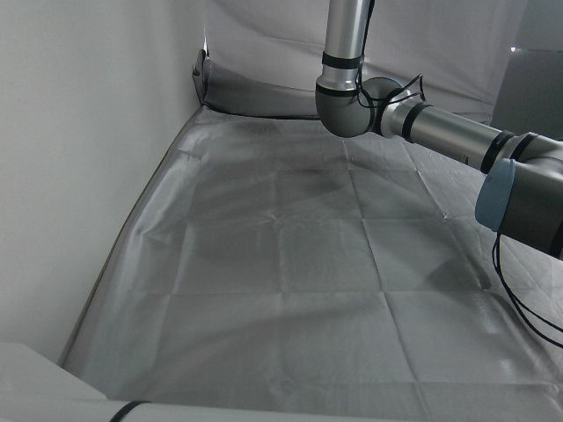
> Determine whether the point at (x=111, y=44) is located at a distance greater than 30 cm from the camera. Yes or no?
yes
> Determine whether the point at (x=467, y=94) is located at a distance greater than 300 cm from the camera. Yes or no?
no
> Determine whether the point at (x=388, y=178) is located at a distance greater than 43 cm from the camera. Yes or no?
yes
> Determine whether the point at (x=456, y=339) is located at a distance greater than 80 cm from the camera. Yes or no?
no
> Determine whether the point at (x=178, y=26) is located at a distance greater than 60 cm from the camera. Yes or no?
yes
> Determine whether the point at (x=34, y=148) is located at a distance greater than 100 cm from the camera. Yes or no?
no
